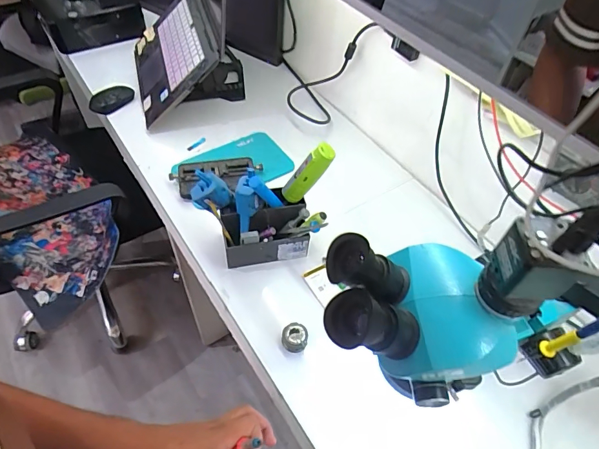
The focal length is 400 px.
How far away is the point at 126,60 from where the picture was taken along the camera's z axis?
965 millimetres

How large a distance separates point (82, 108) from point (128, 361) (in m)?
0.858

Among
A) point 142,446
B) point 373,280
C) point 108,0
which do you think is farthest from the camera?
point 108,0

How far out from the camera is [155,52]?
0.892m

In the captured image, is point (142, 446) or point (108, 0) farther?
point (108, 0)

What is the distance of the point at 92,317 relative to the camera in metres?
1.362

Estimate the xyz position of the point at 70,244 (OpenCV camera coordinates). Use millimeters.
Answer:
(-542, 47, 957)

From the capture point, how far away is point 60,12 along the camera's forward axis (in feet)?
3.195

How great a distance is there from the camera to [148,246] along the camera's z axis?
1.549 metres

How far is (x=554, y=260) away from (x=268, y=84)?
2.655 feet

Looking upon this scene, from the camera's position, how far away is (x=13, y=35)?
128.9 centimetres

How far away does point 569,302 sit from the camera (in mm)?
439

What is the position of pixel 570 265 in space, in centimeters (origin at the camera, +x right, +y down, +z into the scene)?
(18.6, 2.8, 27.6)

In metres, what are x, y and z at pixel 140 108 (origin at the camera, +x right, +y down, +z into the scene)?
(-0.349, -0.254, 0.884)

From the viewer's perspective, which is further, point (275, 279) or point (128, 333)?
point (128, 333)

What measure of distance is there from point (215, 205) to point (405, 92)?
1.428 ft

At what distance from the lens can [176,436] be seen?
1.406 feet

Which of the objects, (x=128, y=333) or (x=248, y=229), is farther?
(x=128, y=333)

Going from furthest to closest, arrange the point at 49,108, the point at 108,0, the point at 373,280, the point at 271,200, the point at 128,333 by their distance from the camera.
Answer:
the point at 49,108 > the point at 128,333 > the point at 108,0 > the point at 271,200 > the point at 373,280

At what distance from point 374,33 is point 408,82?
114 mm

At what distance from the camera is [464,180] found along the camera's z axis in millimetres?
806

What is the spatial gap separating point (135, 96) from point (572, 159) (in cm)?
83.3

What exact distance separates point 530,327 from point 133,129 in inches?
30.72
